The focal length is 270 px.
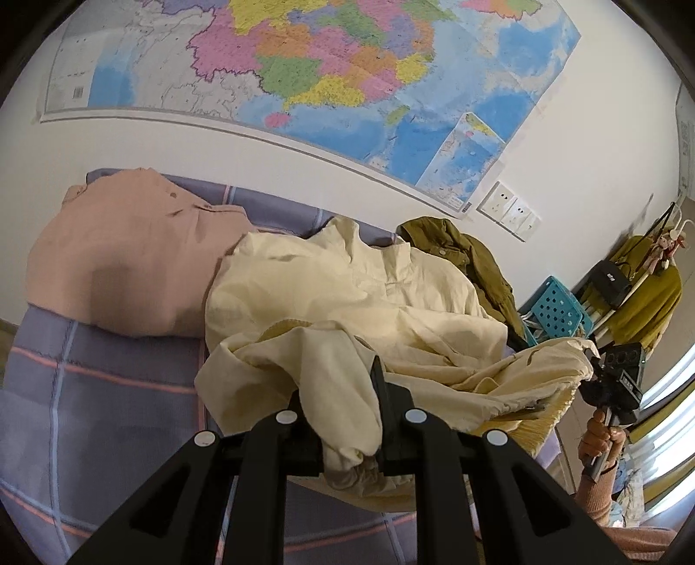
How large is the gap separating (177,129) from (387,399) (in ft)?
1.46

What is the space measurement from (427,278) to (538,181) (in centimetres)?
40.6

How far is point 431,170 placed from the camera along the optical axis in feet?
1.42

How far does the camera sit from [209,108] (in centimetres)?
27.8

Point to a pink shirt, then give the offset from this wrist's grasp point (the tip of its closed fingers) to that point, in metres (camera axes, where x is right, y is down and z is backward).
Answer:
(126, 265), offset (-0.192, -0.063, -0.042)

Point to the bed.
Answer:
(108, 399)

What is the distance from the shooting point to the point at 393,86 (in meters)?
0.31

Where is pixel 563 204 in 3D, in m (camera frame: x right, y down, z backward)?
(0.609, -0.263, -0.533)

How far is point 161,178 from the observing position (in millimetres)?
310

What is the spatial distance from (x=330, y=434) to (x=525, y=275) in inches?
35.73

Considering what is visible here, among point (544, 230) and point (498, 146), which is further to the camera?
point (544, 230)

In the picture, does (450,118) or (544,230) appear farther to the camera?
(544,230)

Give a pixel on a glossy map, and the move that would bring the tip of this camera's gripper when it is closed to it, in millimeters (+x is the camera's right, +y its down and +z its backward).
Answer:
(326, 73), offset (-29, -354, -150)

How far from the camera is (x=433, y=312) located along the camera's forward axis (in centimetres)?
37.9

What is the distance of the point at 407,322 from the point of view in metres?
0.34

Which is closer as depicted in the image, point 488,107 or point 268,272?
point 268,272

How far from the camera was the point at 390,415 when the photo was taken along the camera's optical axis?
82mm

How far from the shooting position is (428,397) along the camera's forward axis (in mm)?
127

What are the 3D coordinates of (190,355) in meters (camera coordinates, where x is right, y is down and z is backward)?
(-0.150, 0.056, -0.221)

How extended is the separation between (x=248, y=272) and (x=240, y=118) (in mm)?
259
